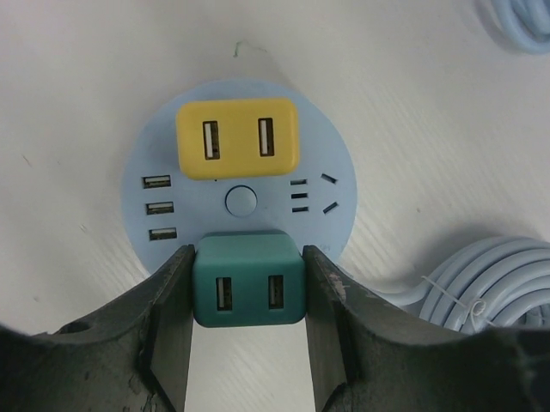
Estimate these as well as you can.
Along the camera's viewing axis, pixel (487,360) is 4 centimetres out.
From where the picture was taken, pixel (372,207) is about 21 centimetres away.
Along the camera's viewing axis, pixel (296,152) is 14 centimetres out.
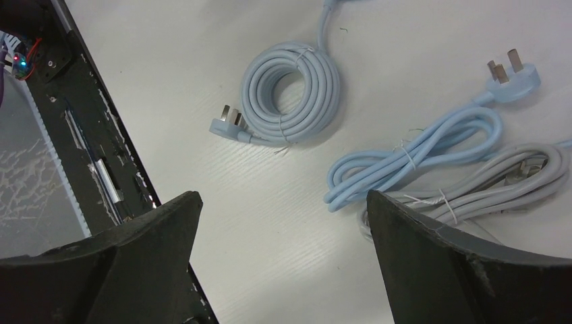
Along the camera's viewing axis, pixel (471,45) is 28 centimetres out.
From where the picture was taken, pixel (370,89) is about 31 centimetres away.
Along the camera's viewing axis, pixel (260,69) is 32 centimetres out.
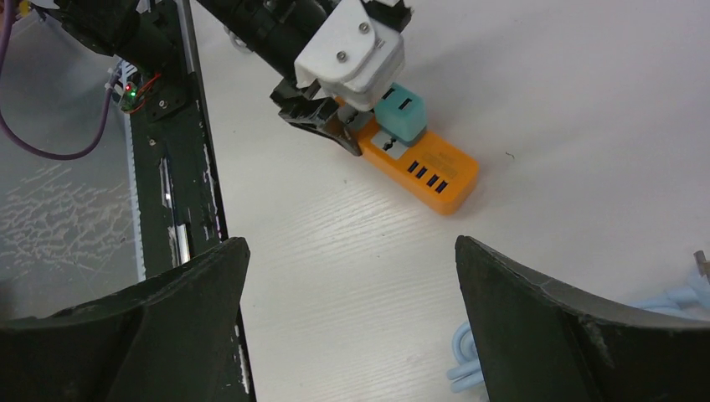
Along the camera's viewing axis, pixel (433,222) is 34 centimetres out.
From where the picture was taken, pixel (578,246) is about 29 centimetres away.
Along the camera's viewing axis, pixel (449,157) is 31 centimetres out.
